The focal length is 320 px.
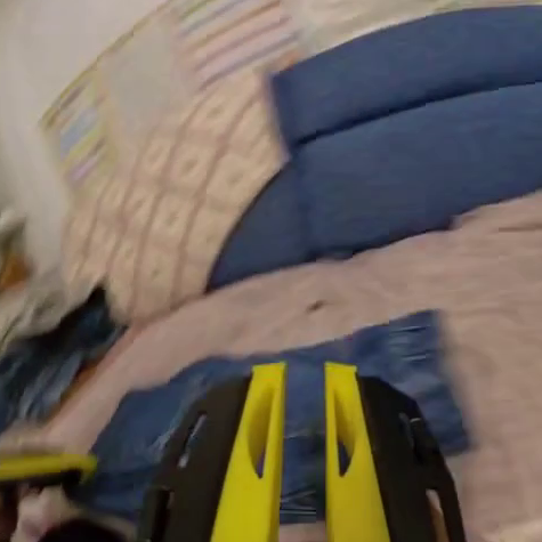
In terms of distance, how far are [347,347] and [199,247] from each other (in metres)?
1.05

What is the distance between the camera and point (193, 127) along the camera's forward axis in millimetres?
1422

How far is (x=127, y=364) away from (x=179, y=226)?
0.62m

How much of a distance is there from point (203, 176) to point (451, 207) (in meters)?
0.97

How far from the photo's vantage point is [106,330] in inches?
60.16

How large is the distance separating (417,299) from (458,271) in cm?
16.7

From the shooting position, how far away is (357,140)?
3.751 feet

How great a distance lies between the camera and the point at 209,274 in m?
1.42

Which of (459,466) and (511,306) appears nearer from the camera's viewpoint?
(459,466)

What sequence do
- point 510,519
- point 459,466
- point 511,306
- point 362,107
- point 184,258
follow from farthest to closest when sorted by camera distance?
point 184,258 > point 362,107 > point 511,306 > point 459,466 > point 510,519

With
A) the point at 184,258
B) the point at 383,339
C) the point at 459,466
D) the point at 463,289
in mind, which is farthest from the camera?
the point at 184,258

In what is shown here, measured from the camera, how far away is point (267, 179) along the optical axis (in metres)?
1.29

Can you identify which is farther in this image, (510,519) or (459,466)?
(459,466)

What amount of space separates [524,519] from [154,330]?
149.4 cm

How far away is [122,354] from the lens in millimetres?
1382

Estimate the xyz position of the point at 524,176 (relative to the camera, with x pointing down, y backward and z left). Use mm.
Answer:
(-376, -851, -792)

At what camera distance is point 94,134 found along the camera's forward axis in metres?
2.30

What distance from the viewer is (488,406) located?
13.20 inches

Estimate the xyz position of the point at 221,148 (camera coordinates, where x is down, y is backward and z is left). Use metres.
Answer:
(-0.519, -1.355, 0.212)

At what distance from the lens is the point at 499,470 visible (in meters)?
0.25

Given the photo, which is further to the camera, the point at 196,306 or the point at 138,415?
the point at 196,306

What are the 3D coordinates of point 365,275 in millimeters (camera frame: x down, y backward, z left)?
(6, -976, -290)

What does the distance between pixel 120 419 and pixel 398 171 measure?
1.13 meters
